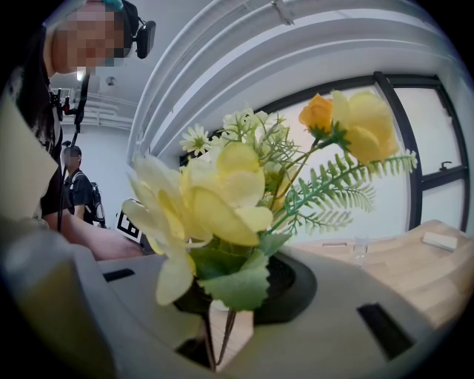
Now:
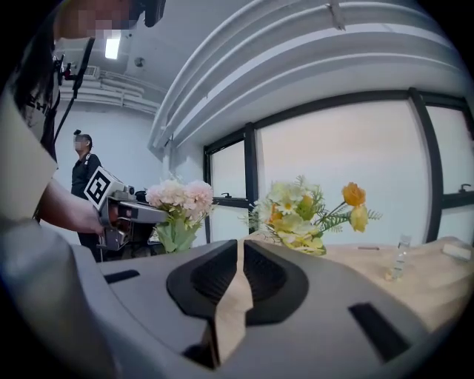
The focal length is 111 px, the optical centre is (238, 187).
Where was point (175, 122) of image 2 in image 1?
[148, 137]
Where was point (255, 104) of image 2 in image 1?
[217, 112]
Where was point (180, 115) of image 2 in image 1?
[152, 130]
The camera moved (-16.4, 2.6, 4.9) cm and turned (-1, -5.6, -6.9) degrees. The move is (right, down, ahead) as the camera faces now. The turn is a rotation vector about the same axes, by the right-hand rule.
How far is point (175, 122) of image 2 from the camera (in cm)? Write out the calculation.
In image 1: (148, 137)
Lens distortion: too large to triangulate
Estimated depth ≈ 126.5 cm
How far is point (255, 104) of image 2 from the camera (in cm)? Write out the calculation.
In image 1: (217, 112)
Lens distortion: too large to triangulate
Estimated depth ≈ 81.5 cm
